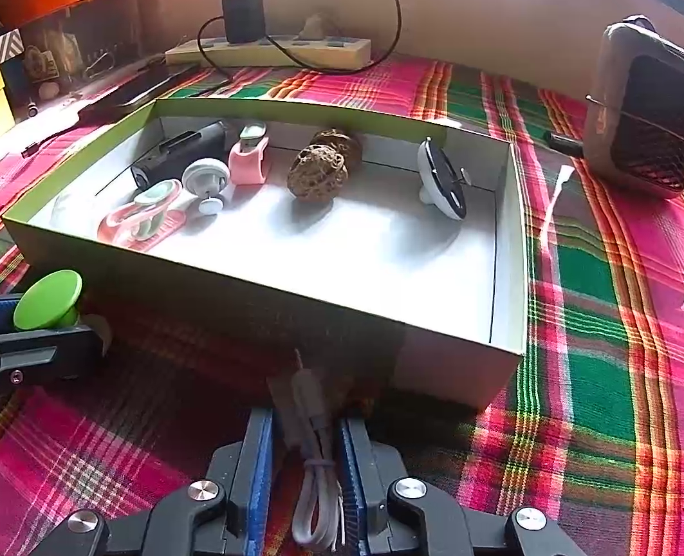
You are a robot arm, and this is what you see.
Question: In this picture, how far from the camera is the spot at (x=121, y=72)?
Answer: The camera is separated from the spot at (x=121, y=72) by 0.477 meters.

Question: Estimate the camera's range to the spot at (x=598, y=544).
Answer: The distance between the lens and the spot at (x=598, y=544) is 0.092 meters.

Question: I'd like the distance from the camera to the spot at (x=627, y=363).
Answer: The spot at (x=627, y=363) lies at roughly 0.146 meters from the camera.

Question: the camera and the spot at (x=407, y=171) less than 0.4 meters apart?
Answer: Yes.

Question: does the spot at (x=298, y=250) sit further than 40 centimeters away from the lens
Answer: No.

